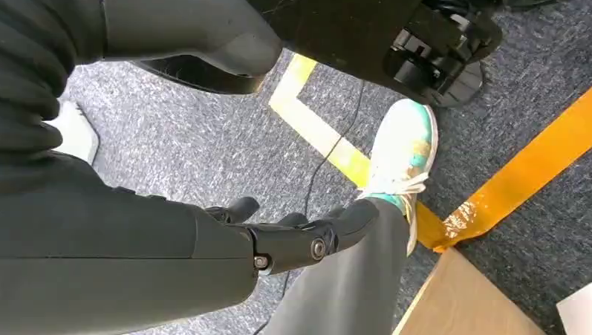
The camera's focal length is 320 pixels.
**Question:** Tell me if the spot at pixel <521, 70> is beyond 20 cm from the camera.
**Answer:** Yes.

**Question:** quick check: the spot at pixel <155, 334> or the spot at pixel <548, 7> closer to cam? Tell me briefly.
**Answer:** Going with the spot at pixel <548, 7>.

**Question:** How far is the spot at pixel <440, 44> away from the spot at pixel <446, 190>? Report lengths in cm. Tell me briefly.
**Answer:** Around 45.7 cm, point to point.

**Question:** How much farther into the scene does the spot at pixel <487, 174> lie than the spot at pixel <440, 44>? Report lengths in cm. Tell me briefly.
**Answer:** I'd say 35.9 cm.

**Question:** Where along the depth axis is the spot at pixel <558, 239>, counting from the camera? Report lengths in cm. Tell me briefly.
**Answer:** 51.2 cm.

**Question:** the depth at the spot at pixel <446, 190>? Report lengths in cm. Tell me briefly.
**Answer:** Roughly 59.6 cm.

